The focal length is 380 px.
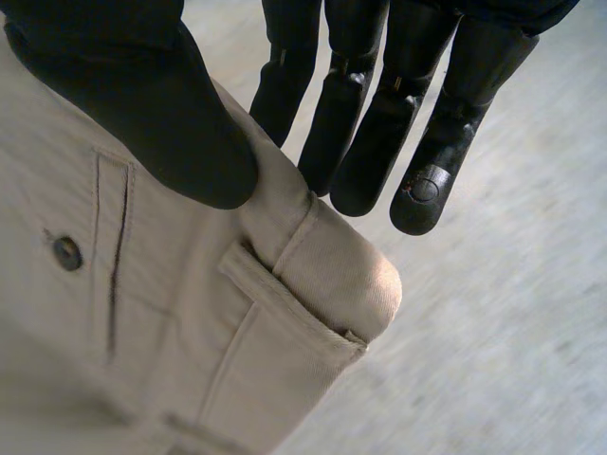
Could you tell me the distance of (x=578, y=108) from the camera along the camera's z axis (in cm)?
79.2

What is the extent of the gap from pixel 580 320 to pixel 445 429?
0.308 metres

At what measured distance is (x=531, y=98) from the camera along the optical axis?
2.619 feet

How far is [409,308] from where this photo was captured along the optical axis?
61.2 centimetres

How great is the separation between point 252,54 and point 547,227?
0.683m

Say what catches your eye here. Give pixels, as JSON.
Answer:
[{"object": "shorts", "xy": [170, 314]}, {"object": "buttoned back pocket", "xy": [65, 250]}]

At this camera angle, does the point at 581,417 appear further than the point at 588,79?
No

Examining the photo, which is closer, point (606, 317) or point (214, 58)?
point (606, 317)

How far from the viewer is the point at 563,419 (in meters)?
0.546

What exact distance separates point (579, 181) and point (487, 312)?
34.9 centimetres

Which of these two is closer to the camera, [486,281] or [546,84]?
[486,281]

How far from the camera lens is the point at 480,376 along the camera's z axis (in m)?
0.570

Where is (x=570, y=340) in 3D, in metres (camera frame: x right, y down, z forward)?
(0.442, 0.191, 0.605)

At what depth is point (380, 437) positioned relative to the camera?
526 mm

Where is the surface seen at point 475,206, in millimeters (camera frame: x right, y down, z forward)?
(329, -34, 698)

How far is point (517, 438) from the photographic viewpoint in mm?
531

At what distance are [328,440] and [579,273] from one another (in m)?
0.525

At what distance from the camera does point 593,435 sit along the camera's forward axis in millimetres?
538
